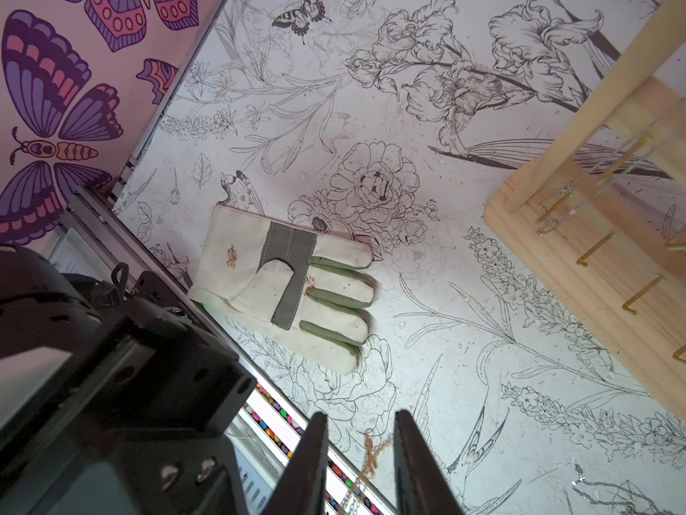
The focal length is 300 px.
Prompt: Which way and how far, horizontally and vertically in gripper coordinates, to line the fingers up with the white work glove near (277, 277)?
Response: Left by 108 mm; down by 101 mm.

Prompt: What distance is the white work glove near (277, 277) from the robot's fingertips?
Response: ~306 mm.

